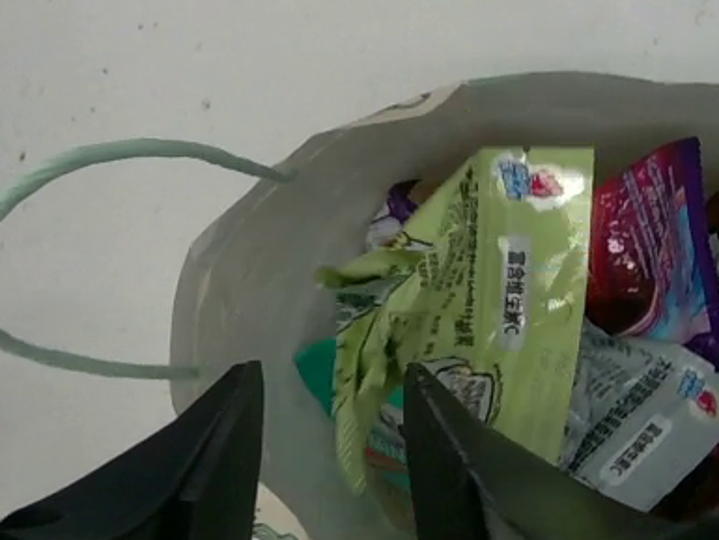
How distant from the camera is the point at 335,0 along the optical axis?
52.0cm

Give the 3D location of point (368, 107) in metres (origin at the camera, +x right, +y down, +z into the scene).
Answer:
(0.006, -0.111, 0.502)

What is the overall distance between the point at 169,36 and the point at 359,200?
0.336m

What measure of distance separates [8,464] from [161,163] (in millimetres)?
254

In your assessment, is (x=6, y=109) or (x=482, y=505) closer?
(x=482, y=505)

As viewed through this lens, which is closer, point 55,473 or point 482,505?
point 482,505

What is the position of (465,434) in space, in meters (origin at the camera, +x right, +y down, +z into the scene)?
(0.015, 0.023, 0.102)

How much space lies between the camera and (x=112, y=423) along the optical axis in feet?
1.710

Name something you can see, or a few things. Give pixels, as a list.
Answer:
- light green packet [490, 290]

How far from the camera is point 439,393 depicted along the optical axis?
121 millimetres

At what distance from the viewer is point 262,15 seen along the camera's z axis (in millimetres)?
534

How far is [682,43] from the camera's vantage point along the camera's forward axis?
0.451m

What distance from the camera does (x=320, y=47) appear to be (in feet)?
1.699

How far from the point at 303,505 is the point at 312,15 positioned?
0.399 metres

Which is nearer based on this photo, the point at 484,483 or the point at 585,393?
the point at 484,483

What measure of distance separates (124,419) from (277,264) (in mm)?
306

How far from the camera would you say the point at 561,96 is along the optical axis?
0.753ft

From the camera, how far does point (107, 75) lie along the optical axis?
0.564m
